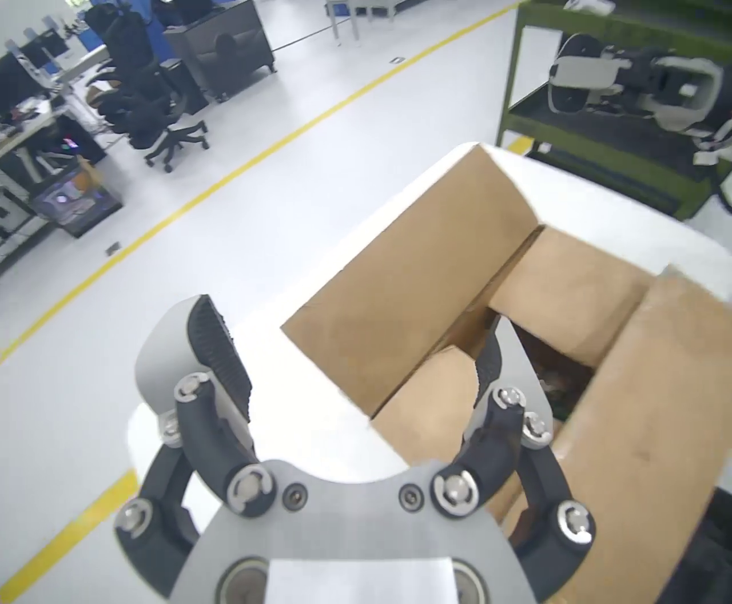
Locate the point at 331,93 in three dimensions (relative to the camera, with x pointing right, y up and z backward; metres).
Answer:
(-0.230, 2.143, -2.671)

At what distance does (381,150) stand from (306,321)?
204.1 centimetres

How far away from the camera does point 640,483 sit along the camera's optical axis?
195mm

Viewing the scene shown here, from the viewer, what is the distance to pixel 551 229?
334mm

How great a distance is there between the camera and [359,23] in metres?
3.858

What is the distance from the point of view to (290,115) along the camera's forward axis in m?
2.602

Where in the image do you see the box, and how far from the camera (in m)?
[571, 298], 0.284 m

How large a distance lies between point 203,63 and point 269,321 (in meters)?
3.504

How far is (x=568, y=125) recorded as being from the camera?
92.8 centimetres

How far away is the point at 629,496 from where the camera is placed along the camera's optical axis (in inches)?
7.60

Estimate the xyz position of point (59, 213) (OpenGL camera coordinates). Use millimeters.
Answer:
(-2299, 724, -1948)

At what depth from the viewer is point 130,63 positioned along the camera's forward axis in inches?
65.99

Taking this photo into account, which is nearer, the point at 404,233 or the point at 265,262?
the point at 404,233

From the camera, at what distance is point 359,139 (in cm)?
207.9

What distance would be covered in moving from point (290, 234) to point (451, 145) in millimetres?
1226

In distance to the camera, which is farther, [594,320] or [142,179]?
[142,179]

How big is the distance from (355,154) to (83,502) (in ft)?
8.136

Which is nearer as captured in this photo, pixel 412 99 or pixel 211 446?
pixel 211 446

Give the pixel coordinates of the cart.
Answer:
(599, 114)
